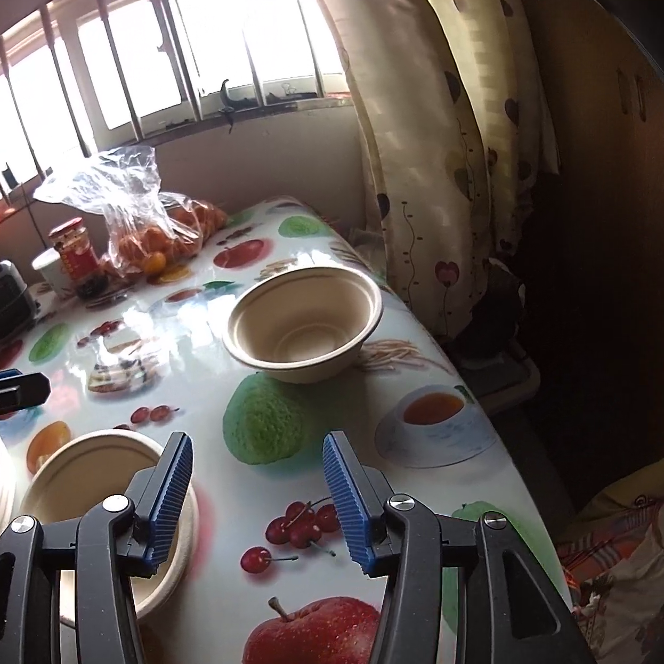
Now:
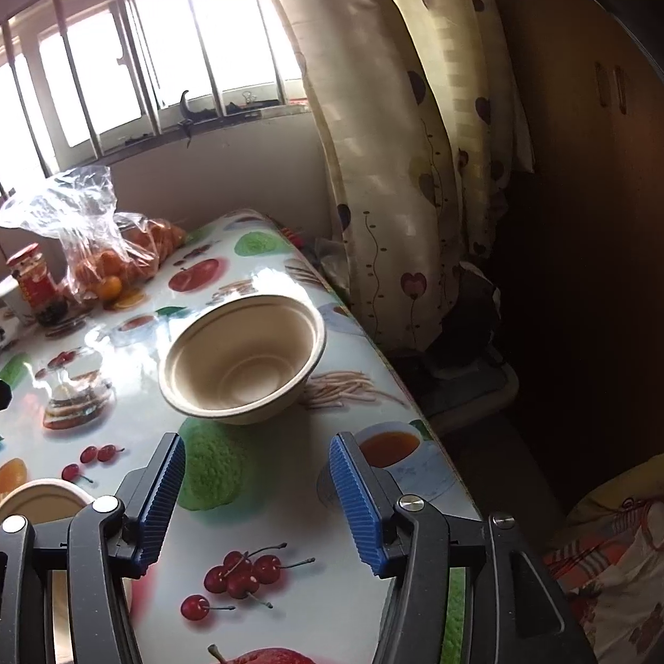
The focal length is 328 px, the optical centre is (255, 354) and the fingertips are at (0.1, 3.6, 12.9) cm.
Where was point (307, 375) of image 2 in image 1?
[361, 341]
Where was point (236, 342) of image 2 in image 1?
[292, 310]
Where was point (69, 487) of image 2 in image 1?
[131, 434]
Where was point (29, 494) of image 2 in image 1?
[79, 449]
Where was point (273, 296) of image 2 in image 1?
[329, 268]
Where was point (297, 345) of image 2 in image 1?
[352, 314]
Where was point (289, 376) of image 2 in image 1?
[343, 342]
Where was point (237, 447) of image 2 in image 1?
[296, 405]
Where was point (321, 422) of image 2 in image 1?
[375, 384]
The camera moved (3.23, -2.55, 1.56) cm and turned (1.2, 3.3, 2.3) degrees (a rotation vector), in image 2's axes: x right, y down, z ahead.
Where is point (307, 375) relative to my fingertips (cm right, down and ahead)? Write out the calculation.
Same point in image 1: (361, 341)
Lens distortion: too large to triangulate
Depth ≈ 20.5 cm
Right of the camera = (x − centre x) × depth / focal length = (307 − 255) × 20.5 / 328 = 3.2 cm
Down from the camera = (y − centre y) × depth / focal length = (375 − 354) × 20.5 / 328 = 1.3 cm
From the fingertips = (right, down, depth) − fingertips = (3.2, 1.3, 20.5) − (0.1, 3.6, 12.9) = (3.1, -2.3, 7.6) cm
Between the fingers? no
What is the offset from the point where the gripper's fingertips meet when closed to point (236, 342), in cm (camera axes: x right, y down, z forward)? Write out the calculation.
Same point in image 1: (292, 310)
Lens distortion: small
Without the rotation = (292, 310) rotated by (-1.2, -3.3, -2.3) degrees = (271, 316)
Shift in x = 271 − 236 = 35 px
Pixels from centre = 271 − 255 = 16 px
Depth = (focal length × move right − pixels from centre × move ahead) / shift = (328 × 3.23 − 16 × 1.56) / 35 = (1059.44 − 24.96) / 35 = 1034.48 / 35 = 29.6 cm
Right of the camera = (x − centre x) × depth / focal length = (236 − 255) × 29.6 / 328 = -1.7 cm
Down from the camera = (y − centre y) × depth / focal length = (342 − 354) × 29.6 / 328 = -1.1 cm
From the fingertips = (right, down, depth) − fingertips = (-1.7, -1.1, 29.6) − (0.1, 3.6, 12.9) = (-1.8, -4.7, 16.7) cm
Between the fingers? no
